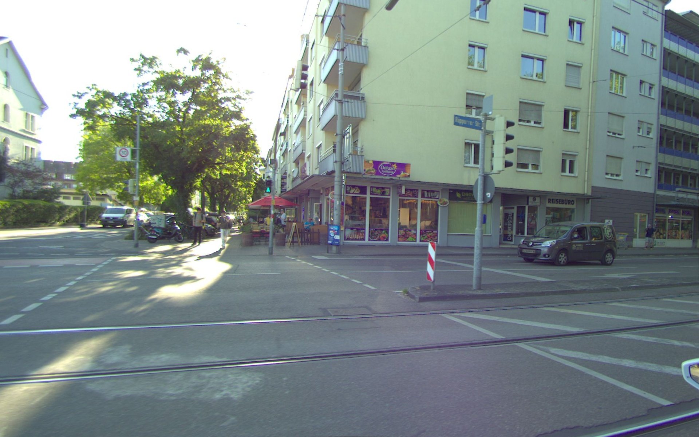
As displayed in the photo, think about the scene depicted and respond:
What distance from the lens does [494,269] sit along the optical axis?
456 inches

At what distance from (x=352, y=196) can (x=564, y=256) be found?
478 inches

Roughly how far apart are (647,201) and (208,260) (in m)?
30.9

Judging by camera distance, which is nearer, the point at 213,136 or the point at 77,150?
the point at 213,136

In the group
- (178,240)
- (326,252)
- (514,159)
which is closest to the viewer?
(326,252)

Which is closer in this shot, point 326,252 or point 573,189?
point 326,252

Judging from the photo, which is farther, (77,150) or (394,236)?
(77,150)

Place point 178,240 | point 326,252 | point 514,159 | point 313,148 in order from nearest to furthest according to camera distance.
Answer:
point 326,252, point 178,240, point 514,159, point 313,148

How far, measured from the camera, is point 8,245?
13.6m

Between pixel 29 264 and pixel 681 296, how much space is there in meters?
15.6

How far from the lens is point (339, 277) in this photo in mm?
8781

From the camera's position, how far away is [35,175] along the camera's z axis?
116 feet

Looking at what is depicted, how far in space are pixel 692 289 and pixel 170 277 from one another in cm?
1256

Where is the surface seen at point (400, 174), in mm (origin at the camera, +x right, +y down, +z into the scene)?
(2434, -2274, 18024)

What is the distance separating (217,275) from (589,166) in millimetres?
25192

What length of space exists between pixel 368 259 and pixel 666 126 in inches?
1170

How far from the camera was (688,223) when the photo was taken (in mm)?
29539

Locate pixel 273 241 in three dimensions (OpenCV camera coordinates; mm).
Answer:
(-3882, 986, 17805)

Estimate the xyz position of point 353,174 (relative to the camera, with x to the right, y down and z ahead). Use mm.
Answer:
(69, -2144, 17289)

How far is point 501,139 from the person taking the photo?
7.35 m

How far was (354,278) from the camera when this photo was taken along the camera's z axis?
8.75m

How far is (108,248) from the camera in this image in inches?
565

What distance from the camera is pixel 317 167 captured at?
21281mm
